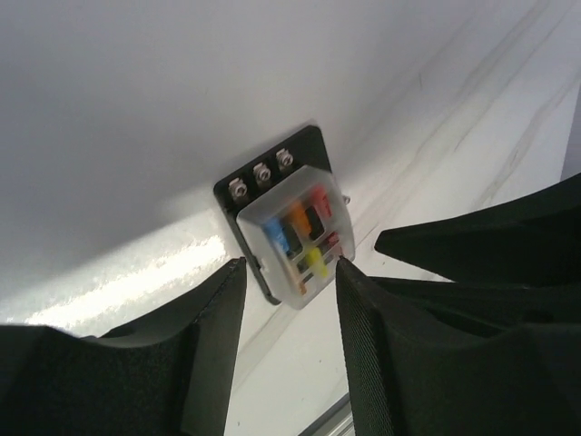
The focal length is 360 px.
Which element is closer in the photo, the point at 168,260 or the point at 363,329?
the point at 363,329

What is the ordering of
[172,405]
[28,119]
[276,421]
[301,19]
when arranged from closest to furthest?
[172,405] < [28,119] < [301,19] < [276,421]

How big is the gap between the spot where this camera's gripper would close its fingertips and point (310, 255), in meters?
0.036

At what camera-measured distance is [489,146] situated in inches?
13.21

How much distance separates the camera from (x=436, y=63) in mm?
250

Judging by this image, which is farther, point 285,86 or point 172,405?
point 285,86

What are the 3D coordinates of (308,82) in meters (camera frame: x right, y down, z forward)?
(0.009, -0.072, 0.187)

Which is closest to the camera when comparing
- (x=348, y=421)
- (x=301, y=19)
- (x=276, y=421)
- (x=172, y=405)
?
(x=172, y=405)

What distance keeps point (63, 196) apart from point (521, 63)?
38.5 cm

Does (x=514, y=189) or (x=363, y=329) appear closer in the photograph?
(x=363, y=329)

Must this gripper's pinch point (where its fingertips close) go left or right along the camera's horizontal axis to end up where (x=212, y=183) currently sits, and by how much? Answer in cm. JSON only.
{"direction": "left", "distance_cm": 3.1}

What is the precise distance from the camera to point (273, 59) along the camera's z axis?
171 mm

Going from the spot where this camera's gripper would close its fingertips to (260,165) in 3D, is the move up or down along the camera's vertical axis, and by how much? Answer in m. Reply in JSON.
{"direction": "up", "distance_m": 0.045}

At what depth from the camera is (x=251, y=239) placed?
0.174 metres

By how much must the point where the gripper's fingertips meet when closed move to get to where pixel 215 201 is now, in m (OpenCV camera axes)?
(-0.030, -0.027, 0.024)

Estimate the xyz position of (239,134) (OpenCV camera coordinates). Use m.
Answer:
(-0.025, -0.041, 0.171)

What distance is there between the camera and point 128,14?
5.10 inches

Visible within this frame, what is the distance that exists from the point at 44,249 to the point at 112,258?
0.082 ft

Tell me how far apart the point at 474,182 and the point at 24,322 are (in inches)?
13.81

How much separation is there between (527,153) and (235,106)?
376mm

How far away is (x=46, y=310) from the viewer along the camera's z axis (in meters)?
0.141

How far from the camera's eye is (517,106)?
350 millimetres

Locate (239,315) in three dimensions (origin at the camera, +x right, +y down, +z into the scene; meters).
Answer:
(-0.019, 0.036, 0.134)

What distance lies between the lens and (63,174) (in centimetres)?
13.1

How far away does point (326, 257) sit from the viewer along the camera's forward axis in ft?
0.623

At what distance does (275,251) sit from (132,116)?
0.273 feet

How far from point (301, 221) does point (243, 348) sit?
9.1 cm
